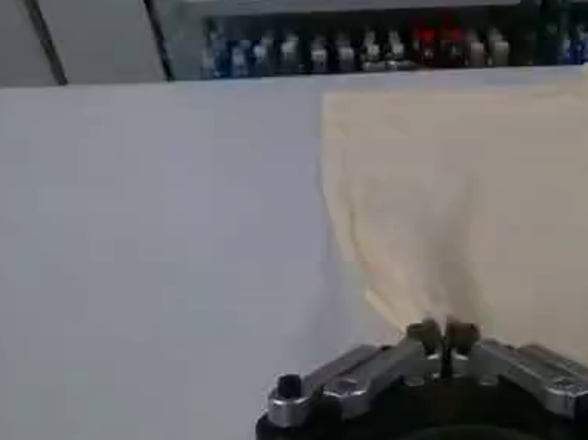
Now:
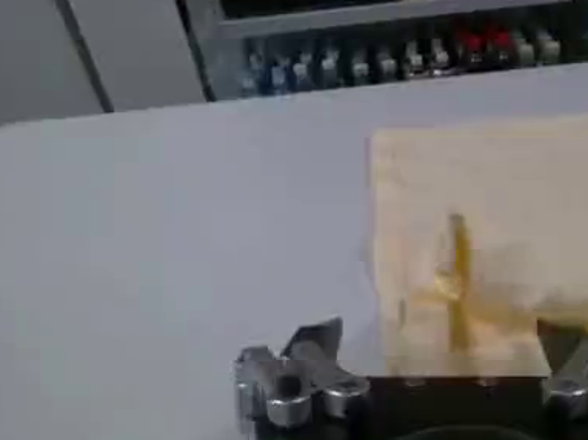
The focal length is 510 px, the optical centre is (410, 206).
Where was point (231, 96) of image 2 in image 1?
[191, 74]
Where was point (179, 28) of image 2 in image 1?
[139, 1]
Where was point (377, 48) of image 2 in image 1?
[337, 36]
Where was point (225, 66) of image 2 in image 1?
[185, 43]
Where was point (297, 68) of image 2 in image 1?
[257, 50]
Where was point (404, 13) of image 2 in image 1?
[364, 4]
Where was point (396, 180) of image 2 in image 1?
[329, 159]
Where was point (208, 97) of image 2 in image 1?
[167, 74]
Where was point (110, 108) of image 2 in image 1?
[64, 80]
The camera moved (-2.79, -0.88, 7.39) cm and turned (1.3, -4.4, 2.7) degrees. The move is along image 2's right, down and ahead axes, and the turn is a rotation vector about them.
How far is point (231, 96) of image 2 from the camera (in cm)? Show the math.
Same point in image 1: (191, 74)
Lens distortion: small
With the camera's turn undone = (191, 74) rotated by (-1.3, 4.4, -2.7) degrees = (232, 99)
Parallax in y = 99 - 96 = 3 px, too small to triangulate
Depth by eye ≈ 130.2 cm
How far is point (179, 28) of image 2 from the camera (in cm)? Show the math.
Same point in image 1: (139, 1)
Lens distortion: small
With the camera's turn undone = (139, 1) rotated by (-1.3, 4.4, -2.7) degrees = (181, 33)
Parallax in y = 33 - 28 = 5 px, too small to triangulate
Depth by eye ≈ 176.9 cm
